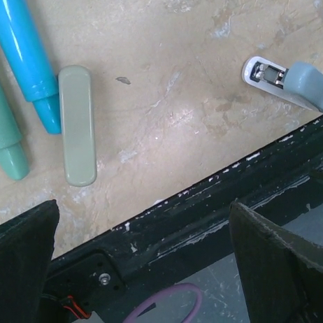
Figure out whether the blue marker at pixel x=19, y=50 or the tiny grey fleck at pixel x=123, y=79 is nearer the camera. Answer in JSON.

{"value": "blue marker"}

The sage-green bar at pixel x=77, y=123 — how wide is it in reality in cm? Answer in JSON.

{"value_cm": 2.6}

What distance separates the sage-green bar at pixel x=77, y=123 from the camera in cm? Answer in JSON.

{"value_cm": 25.6}

What's the spatial distance between the sage-green bar at pixel x=77, y=123 and the blue marker at pixel x=19, y=50 in cm? Answer in JSON.

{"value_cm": 7.4}

how long the sage-green bar at pixel x=77, y=123 is in cm? Answer in JSON.

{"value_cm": 10.2}

